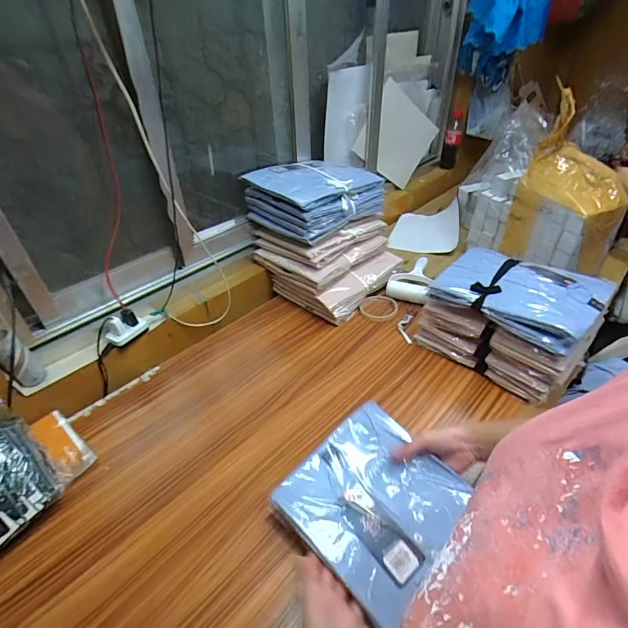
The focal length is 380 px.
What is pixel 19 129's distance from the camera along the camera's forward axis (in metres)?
0.96

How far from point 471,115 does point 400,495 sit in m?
1.33

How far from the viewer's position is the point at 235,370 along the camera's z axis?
0.77 meters

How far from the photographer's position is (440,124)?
137.2 centimetres

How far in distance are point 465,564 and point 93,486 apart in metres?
0.58

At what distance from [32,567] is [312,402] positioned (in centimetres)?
45.2

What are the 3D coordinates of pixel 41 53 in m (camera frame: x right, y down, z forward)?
(-0.515, -0.492, 0.717)

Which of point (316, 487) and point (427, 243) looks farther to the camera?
point (427, 243)

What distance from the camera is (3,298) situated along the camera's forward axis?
60.8 cm

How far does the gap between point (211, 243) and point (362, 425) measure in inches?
21.43

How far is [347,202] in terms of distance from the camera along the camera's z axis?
843 millimetres

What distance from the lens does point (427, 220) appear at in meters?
1.30

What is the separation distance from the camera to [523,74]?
1.50m

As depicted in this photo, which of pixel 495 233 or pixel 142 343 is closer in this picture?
pixel 142 343

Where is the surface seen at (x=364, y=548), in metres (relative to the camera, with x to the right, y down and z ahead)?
(0.062, 0.289, 0.467)

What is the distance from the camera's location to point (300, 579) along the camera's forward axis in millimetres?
473

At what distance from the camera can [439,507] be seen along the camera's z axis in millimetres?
506

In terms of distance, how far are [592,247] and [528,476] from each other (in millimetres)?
738

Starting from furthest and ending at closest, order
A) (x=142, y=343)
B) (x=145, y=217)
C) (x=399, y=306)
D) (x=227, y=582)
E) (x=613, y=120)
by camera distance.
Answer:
(x=613, y=120), (x=145, y=217), (x=399, y=306), (x=142, y=343), (x=227, y=582)

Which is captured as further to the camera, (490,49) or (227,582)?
(490,49)

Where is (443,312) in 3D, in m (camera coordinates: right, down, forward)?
(0.251, -0.002, 0.736)

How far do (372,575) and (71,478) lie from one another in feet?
1.51

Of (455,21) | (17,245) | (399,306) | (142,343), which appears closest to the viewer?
(17,245)
